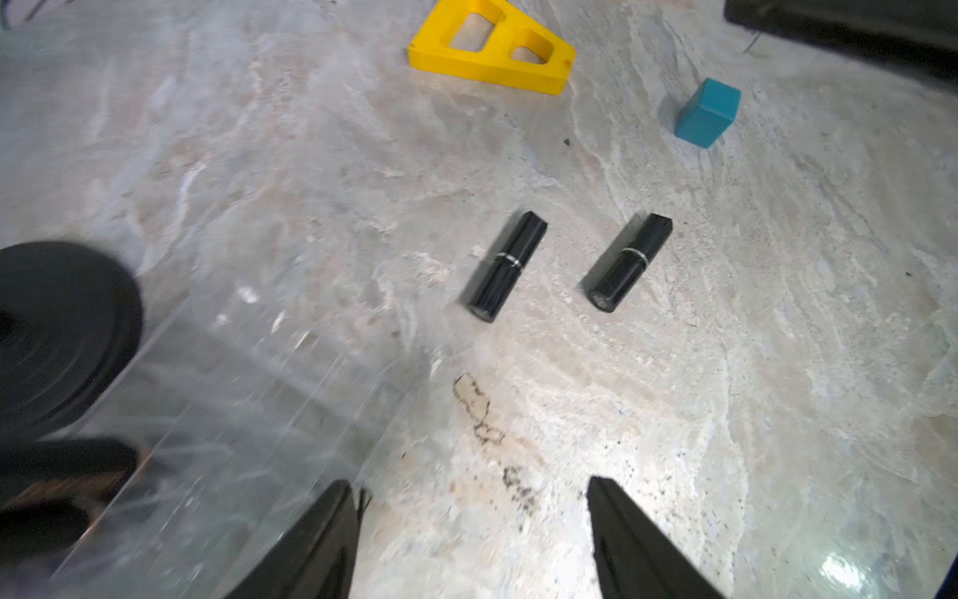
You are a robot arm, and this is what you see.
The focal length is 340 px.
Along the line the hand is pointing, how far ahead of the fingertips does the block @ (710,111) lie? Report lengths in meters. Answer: 0.23 m.
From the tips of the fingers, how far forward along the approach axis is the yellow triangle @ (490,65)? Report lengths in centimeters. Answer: 26 cm.
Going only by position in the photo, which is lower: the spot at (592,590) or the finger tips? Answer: The spot at (592,590).
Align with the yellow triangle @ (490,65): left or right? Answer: Right.
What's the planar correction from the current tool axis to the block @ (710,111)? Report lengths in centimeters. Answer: 18 cm to the right, then 10 cm up.
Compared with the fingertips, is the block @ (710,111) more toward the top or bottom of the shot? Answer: Top.
